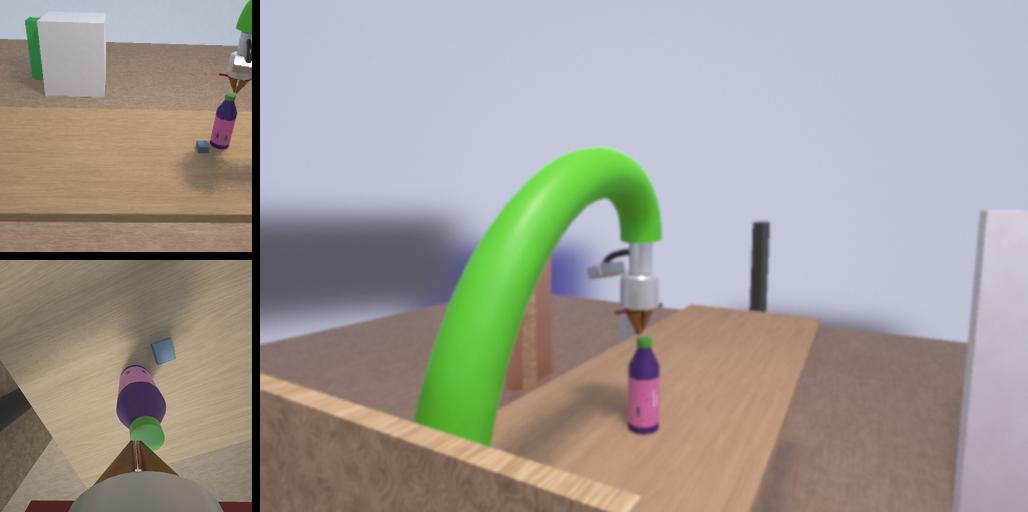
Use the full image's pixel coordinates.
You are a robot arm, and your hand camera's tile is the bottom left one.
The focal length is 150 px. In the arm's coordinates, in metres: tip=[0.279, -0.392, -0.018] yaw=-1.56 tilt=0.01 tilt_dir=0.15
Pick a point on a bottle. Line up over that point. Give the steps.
Bottle: at (141, 406)
Going straight down, the gripper lands at: (135, 436)
Gap right in the image ≈ 0.008 m
Gap up in the image ≈ 0.014 m
Image right, in the arm's axes = (cos(yaw), sin(yaw)) = (cos(-1.56), sin(-1.56)) = (0.011, -1.000)
Image up, in the arm's axes = (-sin(yaw), cos(yaw)) = (1.000, 0.011)
Move = gap right * image right + gap up * image up = 0.008 * (0.011, -1.000) + 0.014 * (1.000, 0.011) = (0.014, -0.008) m
New position = tip + move = (0.279, -0.392) + (0.014, -0.008) = (0.293, -0.400) m
Length of the move = sqrt(0.014^2 + (-0.008)^2) = 0.016 m
Already lined up (within 0.02 m)? 0.016 < 0.02, so yes
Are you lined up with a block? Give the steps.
Block: at (163, 351)
Going straight down, the gripper lands at: (135, 436)
Gap right in the image ≈ 0.056 m
Gap up in the image ≈ 0.055 m
Image right, in the arm's axes = (cos(yaw), sin(yaw)) = (cos(-1.56), sin(-1.56)) = (0.011, -1.000)
Image up, in the arm's axes = (-sin(yaw), cos(yaw)) = (1.000, 0.011)
Move = gap right * image right + gap up * image up = 0.056 * (0.011, -1.000) + 0.055 * (1.000, 0.011) = (0.056, -0.055) m
New position = tip + move = (0.279, -0.392) + (0.056, -0.055) = (0.335, -0.447) m
Length of the move = sqrt(0.056^2 + (-0.055)^2) = 0.078 m
Lined up (within 0.02 m)? 0.078 >= 0.02, so no
